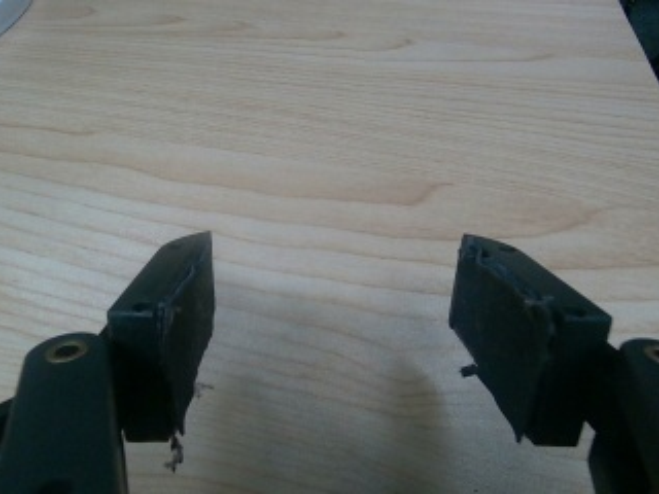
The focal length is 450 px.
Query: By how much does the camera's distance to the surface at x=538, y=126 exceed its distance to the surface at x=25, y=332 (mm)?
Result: 68 millimetres
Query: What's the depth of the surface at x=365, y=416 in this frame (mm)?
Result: 111 millimetres
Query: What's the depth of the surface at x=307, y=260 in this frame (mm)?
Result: 139 millimetres
